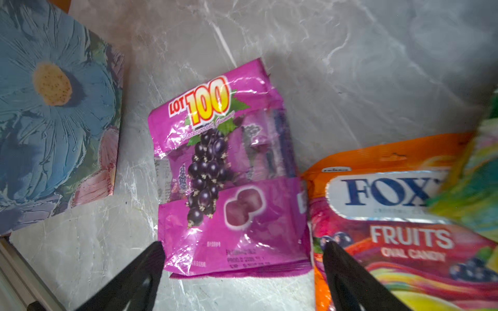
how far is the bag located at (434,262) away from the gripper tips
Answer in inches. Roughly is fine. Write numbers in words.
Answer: five inches
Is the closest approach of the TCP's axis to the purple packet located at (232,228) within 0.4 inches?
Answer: no
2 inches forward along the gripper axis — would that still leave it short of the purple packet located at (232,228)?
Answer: no
